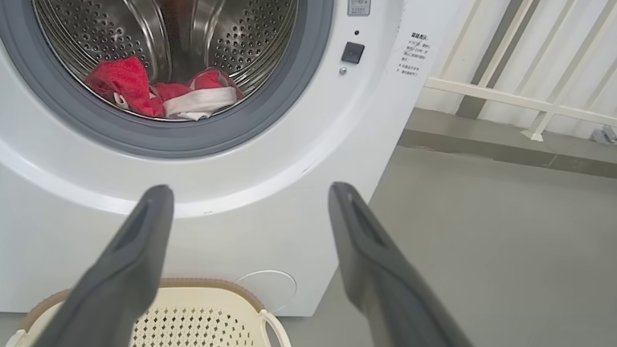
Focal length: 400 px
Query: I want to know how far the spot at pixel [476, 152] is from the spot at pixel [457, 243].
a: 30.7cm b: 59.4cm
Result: b
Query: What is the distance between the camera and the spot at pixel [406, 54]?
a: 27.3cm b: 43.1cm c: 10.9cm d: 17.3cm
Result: b
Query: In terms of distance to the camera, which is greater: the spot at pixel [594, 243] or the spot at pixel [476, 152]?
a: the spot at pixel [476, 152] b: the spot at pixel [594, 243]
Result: a
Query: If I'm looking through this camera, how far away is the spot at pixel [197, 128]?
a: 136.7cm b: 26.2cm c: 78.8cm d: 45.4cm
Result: d
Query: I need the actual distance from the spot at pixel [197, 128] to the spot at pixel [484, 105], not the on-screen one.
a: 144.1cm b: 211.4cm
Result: a
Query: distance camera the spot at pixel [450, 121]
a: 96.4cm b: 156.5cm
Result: b
